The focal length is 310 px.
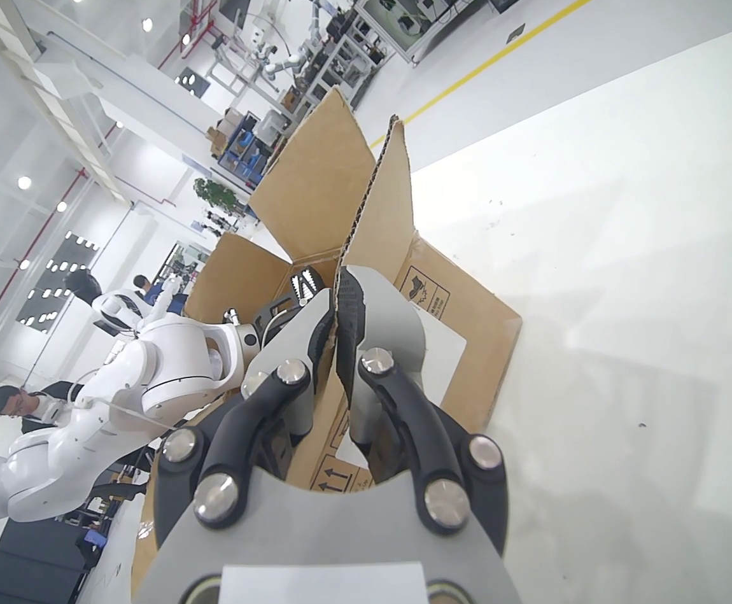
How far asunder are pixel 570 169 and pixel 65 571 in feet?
19.929

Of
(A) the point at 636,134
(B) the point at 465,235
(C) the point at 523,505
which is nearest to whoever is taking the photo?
(C) the point at 523,505

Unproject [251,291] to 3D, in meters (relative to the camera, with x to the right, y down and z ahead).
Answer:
(-0.190, -0.016, 0.485)

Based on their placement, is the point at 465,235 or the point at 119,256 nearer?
the point at 465,235

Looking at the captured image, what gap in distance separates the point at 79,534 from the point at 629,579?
5665 millimetres

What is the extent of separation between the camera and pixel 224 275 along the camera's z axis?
47.7 cm

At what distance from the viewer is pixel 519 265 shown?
0.347 meters

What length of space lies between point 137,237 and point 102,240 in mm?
758

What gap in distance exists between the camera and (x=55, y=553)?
316.6cm

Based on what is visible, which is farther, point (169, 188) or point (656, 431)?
point (169, 188)

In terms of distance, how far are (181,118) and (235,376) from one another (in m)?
7.315

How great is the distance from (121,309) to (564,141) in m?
2.340

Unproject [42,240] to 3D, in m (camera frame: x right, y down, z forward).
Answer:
(-7.101, -1.341, 5.800)

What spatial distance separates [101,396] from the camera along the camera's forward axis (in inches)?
11.90

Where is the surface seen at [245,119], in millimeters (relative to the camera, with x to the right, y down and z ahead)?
(-2429, -3624, 5761)

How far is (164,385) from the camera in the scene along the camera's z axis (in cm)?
29.7

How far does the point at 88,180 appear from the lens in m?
6.416

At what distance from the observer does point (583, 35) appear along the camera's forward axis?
1381mm

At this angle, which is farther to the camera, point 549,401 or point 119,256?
point 119,256

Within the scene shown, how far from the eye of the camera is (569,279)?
0.297 metres

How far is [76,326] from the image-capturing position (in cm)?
613.5

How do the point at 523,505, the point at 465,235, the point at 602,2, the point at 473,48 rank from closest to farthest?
the point at 523,505 < the point at 465,235 < the point at 602,2 < the point at 473,48

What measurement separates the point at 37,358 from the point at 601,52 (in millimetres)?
9581
